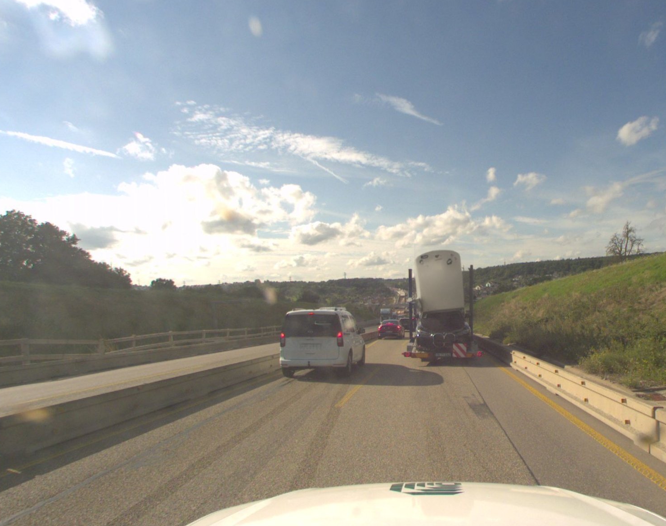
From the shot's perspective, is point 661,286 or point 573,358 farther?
point 661,286

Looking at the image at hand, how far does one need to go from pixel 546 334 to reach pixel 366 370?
8284mm

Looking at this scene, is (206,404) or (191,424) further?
(206,404)

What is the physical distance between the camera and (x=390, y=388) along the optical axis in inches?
363

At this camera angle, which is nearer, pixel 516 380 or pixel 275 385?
pixel 516 380

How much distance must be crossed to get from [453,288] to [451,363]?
245 centimetres

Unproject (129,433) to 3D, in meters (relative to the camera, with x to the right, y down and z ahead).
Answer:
(-2.74, 2.36, 6.51)

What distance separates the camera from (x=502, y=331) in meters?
26.2

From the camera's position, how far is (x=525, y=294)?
59.3m

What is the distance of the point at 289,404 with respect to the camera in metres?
8.08

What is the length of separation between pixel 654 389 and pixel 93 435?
939 cm

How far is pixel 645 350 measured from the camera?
8963 millimetres

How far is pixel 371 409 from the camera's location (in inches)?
280

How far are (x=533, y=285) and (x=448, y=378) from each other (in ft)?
195

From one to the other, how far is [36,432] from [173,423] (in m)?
1.62

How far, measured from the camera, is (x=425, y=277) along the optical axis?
14131mm

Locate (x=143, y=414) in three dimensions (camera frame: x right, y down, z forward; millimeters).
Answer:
(-2962, 2442, 7563)

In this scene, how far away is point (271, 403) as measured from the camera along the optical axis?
810 cm

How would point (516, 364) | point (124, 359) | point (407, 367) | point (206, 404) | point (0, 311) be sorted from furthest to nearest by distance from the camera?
point (0, 311)
point (124, 359)
point (407, 367)
point (516, 364)
point (206, 404)

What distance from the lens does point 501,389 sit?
8332 mm

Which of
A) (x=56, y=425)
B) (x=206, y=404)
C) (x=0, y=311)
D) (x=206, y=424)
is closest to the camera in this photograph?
(x=56, y=425)

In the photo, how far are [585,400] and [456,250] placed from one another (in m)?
8.37

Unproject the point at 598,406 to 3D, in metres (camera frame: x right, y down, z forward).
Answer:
(3.91, 2.07, 5.65)
